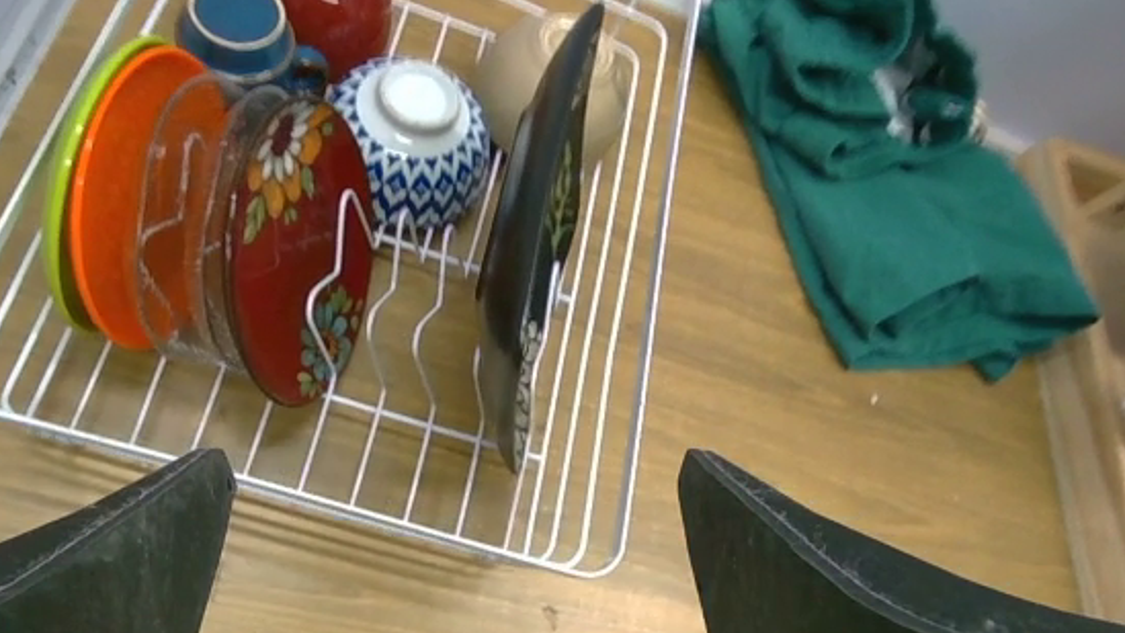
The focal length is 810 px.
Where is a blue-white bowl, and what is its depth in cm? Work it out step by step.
Pixel: (414, 119)
Endpoints: (388, 58), (450, 221)
Span in the image = sqrt((450 - 388)^2 + (221 - 58)^2) = 174 px
True span ≈ 10.4 cm
Distance from the camera = focal length * true span / span in the image = 810 * 10.4 / 174 = 48.4 cm
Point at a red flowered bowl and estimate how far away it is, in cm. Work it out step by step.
Pixel: (302, 160)
Endpoints: (300, 97), (300, 404)
Span in the image = 404 - 97 = 307 px
True span ≈ 15.5 cm
Distance from the camera = focal length * true span / span in the image = 810 * 15.5 / 307 = 40.9 cm
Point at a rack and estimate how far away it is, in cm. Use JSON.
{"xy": [392, 453], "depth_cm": 47.5}
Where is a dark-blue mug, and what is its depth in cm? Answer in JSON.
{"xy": [232, 27], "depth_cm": 42.0}
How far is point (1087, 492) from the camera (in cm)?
61.9
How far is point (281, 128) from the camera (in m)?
0.384
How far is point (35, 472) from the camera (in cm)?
41.5
